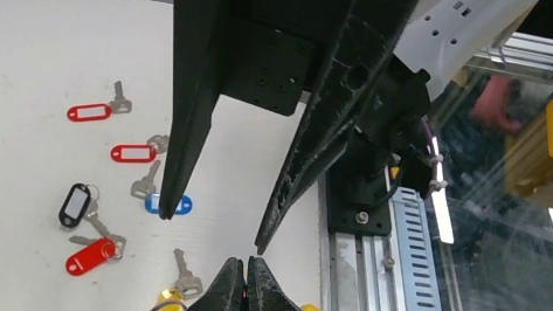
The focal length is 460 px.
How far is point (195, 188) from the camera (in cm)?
49.2
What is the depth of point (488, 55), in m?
0.708
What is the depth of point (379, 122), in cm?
42.8
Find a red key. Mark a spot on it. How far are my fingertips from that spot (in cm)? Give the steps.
Where the fingertips would meet: at (248, 267), depth ≈ 14.9 cm
Red key: at (101, 250), depth ≈ 43.2 cm
Ahead = object depth - fingertip depth = 43.2 - 14.9 = 28.3 cm
Right of the fingertips ≈ -13.9 cm
Down from the fingertips ≈ 1.9 cm
Straight-line distance = √(ahead² + right² + down²) = √(28.3² + (-13.9)² + 1.9²) = 31.6 cm
